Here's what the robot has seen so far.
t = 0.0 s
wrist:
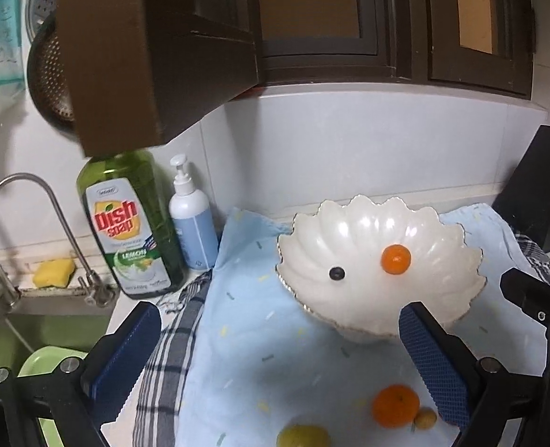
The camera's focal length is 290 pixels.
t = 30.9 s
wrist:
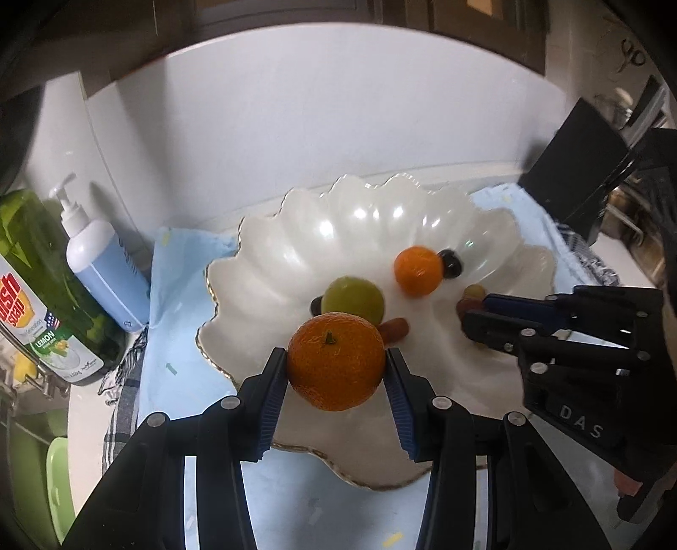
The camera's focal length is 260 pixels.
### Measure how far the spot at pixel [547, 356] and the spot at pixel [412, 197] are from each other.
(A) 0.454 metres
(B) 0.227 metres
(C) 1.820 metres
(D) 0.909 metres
B

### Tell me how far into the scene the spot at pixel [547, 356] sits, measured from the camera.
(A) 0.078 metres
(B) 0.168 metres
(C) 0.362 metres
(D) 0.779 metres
A

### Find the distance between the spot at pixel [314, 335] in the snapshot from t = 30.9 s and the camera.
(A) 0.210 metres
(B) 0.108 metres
B

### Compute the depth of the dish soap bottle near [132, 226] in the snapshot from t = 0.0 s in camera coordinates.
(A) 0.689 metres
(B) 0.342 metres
B

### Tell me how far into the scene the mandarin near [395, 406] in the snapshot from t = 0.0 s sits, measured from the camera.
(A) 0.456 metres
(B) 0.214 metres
B

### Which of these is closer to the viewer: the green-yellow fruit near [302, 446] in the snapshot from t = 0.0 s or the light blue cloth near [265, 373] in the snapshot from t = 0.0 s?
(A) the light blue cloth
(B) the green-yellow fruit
B

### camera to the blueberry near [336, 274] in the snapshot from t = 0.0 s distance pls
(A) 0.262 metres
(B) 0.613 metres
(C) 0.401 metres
C

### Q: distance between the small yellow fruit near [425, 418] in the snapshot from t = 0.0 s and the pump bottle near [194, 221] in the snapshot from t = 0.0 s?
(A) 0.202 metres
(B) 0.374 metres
B

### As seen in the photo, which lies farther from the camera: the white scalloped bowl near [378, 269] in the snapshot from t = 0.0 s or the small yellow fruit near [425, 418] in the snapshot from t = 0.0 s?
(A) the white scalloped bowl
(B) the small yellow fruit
A

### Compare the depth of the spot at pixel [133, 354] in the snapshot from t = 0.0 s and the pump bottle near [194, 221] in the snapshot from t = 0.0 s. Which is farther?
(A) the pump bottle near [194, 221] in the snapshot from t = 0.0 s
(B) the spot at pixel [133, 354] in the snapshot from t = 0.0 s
A

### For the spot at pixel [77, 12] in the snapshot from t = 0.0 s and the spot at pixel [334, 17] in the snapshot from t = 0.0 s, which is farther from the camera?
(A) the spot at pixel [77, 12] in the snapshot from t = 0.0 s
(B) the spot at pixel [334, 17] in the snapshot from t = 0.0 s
B

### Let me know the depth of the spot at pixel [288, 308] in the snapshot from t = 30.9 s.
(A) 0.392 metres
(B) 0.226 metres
B

